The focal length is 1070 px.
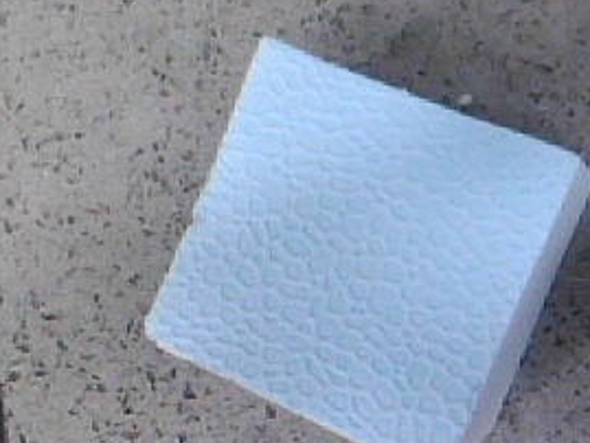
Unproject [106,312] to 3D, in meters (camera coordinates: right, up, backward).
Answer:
(-0.045, -0.022, -0.262)

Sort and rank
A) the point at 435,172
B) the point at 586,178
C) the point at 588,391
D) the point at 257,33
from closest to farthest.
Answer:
the point at 435,172, the point at 586,178, the point at 588,391, the point at 257,33

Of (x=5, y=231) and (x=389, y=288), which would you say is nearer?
(x=389, y=288)

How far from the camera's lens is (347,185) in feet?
0.599

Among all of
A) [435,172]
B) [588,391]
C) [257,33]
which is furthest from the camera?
[257,33]

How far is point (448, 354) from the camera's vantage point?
0.578 feet

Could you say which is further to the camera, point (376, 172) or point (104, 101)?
point (104, 101)

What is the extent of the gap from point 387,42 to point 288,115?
6.5 cm

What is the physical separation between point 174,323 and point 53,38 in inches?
4.25

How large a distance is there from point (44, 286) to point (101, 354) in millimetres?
22

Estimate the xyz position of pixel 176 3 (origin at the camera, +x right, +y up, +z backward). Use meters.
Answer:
(-0.028, 0.052, -0.260)

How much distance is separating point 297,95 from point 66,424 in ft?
0.389

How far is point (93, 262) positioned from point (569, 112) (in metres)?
0.118

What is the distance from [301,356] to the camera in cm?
18.4

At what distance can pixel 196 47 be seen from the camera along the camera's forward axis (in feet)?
0.847

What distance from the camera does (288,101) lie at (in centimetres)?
18.7

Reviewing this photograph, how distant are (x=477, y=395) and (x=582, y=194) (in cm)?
5.6

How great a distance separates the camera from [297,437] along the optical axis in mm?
247

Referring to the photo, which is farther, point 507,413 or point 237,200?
point 507,413

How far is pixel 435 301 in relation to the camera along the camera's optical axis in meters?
0.177

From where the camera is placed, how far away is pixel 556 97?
23.2 centimetres

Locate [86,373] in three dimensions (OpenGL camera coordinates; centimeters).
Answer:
(-5.0, -3.6, -26.3)

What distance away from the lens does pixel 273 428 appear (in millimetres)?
249
